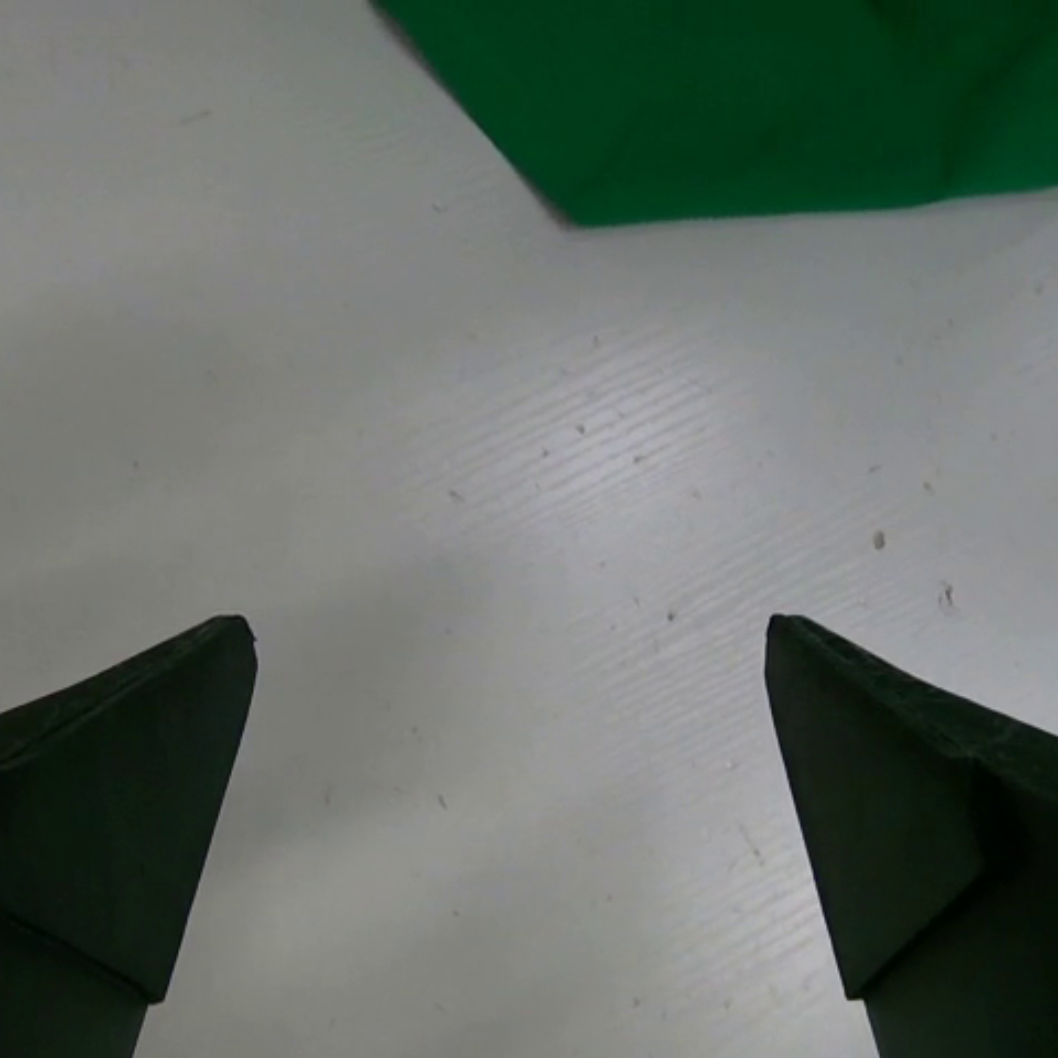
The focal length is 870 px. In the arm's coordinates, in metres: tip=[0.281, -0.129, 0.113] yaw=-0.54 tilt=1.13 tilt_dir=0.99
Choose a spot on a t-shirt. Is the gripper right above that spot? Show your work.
T-shirt: pixel (818, 100)
Spot straight below the gripper: (490, 681)
Error right in the image ≈ 0.109 m
Error up in the image ≈ 0.191 m
Image right, in the arm's axes = (cos(yaw), sin(yaw)) = (cos(-0.54), sin(-0.54)) = (0.858, -0.514)
Image up, in the arm's axes = (-sin(yaw), cos(yaw)) = (0.514, 0.858)
Move = error right × image right + error up × image up = 0.109 × (0.858, -0.514) + 0.191 × (0.514, 0.858) = (0.192, 0.108) m
New position = tip + move = (0.281, -0.129) + (0.192, 0.108) = (0.473, -0.021) m
Length of the move = √(0.192² + 0.108²) = 0.220 m
Lined up (within 0.02 m)? 0.220 ≥ 0.02, so no
